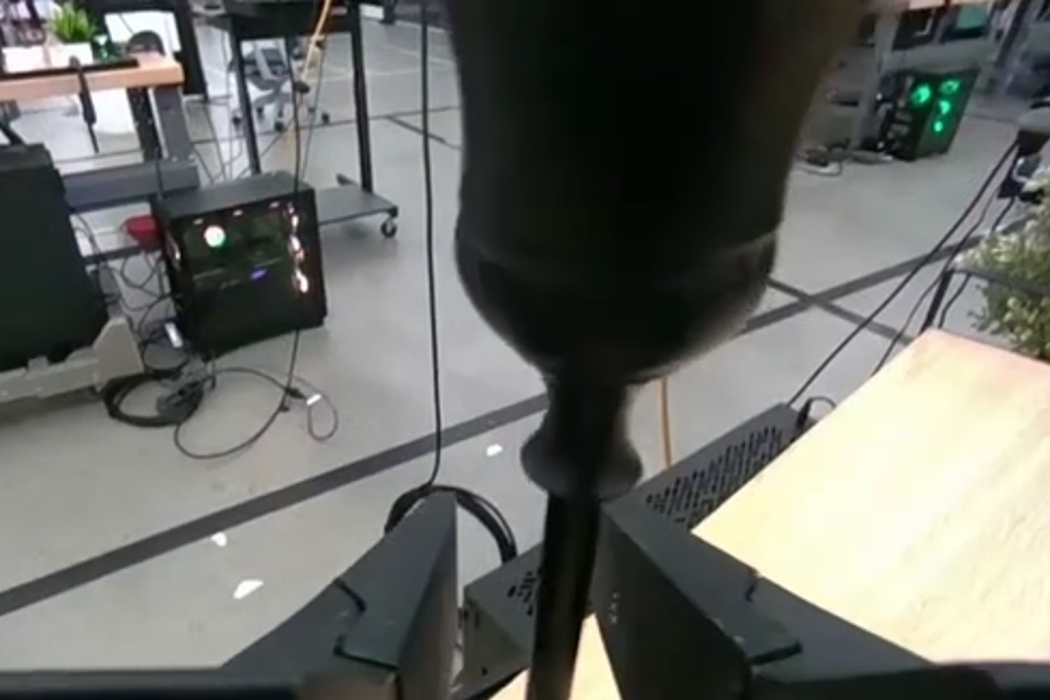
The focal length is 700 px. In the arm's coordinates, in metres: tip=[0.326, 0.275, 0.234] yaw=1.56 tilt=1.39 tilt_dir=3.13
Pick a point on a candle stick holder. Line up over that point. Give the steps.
Candle stick holder: pixel (619, 237)
Where the gripper would land: below the picture
Offset right in the picture ≈ 0.002 m
Offset up in the picture ≈ -0.033 m, after correcting for the viewing angle (in raw pixels, the point is above the landing spot)
Picture right, in the arm's axes = (cos(yaw), sin(yaw)) = (cos(1.56), sin(1.56)) = (0.011, 1.000)
Picture up, in the arm's axes = (-sin(yaw), cos(yaw)) = (-1.000, 0.011)
Move = offset right * picture right + offset up * picture up = 0.002 * (0.011, 1.000) + (-0.033) * (-1.000, 0.011) = (0.033, 0.002) m
Target = tip + move = (0.326, 0.275) + (0.033, 0.002) = (0.359, 0.277) m
Distance to move = sqrt(0.033^2 + 0.002^2) = 0.033 m
Lined up already (within 0.02 m)? 0.033 >= 0.02, so no
